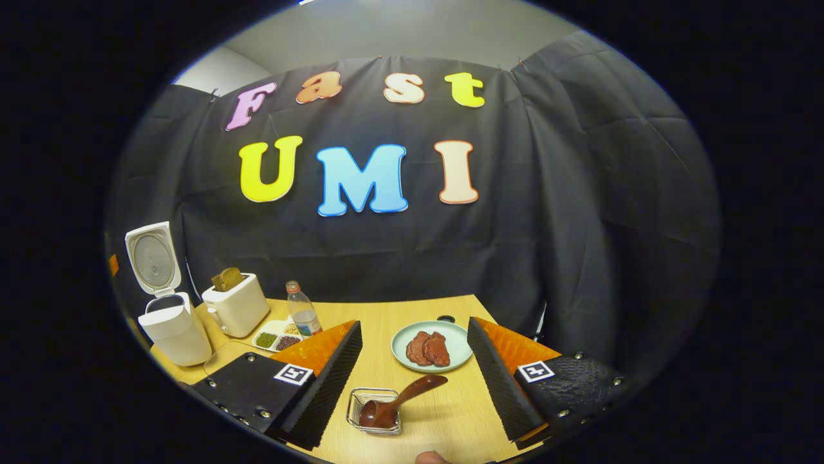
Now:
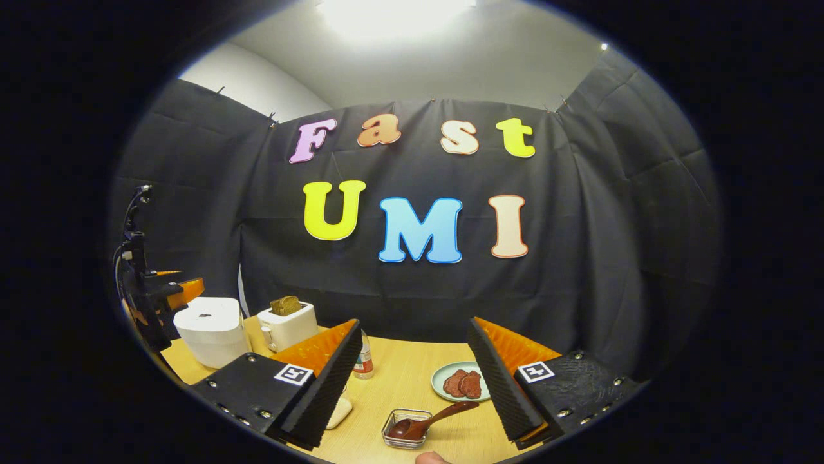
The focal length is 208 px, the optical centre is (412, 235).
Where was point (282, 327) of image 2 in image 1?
[227, 304]
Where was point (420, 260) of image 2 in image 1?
[363, 210]
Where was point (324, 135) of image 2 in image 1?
[263, 98]
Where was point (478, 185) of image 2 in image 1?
[423, 133]
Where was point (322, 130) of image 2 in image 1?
[260, 94]
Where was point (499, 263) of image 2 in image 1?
[448, 210]
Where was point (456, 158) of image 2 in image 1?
[399, 107]
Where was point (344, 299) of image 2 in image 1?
[286, 264]
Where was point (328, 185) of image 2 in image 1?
[264, 145]
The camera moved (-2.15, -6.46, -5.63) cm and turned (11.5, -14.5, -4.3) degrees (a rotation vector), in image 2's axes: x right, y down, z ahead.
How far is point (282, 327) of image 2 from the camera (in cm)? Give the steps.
Match in image 1: (227, 304)
Lens distortion: too large to triangulate
Depth by eye ~ 47.7 cm
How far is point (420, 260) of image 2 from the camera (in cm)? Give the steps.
Match in image 1: (363, 210)
Lens distortion: small
With the camera's turn undone = (363, 210) rotated by (-11.5, 14.5, 4.3) degrees = (417, 251)
Parallax in y = 251 - 260 = -9 px, too small to triangulate
Depth by eye ~ 85.8 cm
